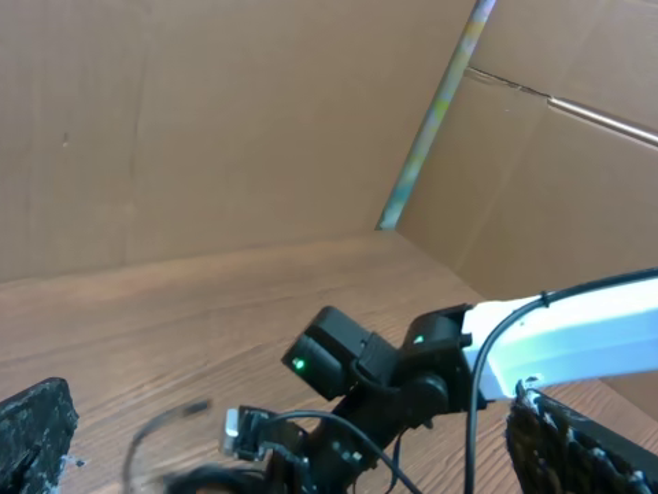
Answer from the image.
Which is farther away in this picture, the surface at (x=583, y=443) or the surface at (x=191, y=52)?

the surface at (x=191, y=52)

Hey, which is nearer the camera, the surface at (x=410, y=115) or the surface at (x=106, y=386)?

the surface at (x=106, y=386)

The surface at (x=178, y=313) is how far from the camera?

70.0cm

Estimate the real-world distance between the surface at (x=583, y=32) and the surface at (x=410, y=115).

35.7cm

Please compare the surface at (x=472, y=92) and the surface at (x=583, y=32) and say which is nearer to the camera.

the surface at (x=583, y=32)

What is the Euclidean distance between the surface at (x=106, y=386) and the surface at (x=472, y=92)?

95.7cm

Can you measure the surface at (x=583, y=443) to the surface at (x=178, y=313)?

69.0cm

